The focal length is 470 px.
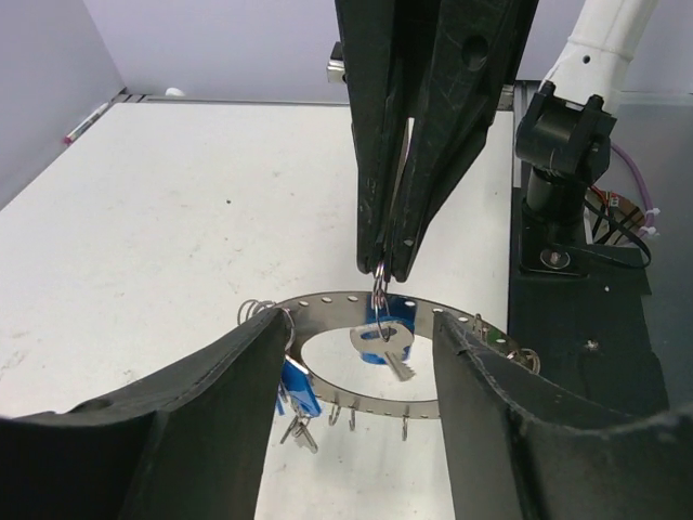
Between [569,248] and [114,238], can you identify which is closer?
[569,248]

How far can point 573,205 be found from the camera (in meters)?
0.496

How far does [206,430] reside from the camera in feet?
0.269

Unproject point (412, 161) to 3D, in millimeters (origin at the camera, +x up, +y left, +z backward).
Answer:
(33, -22, -156)

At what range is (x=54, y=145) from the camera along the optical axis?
81.4cm

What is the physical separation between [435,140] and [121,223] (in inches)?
22.99

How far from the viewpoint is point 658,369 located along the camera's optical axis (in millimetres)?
393

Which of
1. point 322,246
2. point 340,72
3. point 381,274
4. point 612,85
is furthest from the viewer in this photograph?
point 322,246

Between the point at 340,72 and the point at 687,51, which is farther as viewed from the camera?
the point at 687,51

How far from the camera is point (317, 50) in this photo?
2.580 feet

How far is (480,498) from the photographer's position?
77 millimetres

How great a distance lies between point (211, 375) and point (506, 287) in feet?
1.426

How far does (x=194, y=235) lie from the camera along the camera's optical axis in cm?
59.9

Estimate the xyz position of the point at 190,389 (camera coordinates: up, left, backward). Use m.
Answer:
(-0.023, 0.027, -0.083)

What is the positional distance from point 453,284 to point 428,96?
14.34 inches

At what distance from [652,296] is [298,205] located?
1.363 ft

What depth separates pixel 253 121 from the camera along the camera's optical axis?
2.522ft
